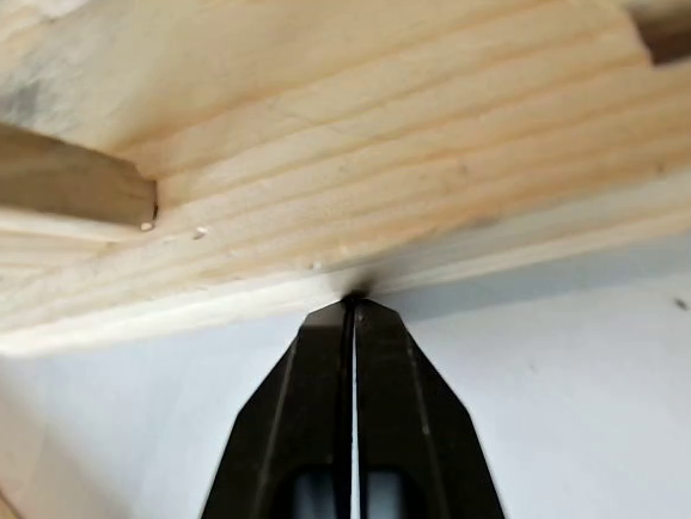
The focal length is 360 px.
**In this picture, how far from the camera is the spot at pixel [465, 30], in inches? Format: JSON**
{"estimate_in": 3}

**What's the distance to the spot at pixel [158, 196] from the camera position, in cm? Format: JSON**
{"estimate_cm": 9}

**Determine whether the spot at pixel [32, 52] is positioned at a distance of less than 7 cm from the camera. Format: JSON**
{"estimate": false}

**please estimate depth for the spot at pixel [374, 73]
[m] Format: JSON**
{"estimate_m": 0.08}

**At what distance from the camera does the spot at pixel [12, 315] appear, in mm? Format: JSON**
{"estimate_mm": 110}

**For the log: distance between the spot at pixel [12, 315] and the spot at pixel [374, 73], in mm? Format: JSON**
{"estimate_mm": 125}

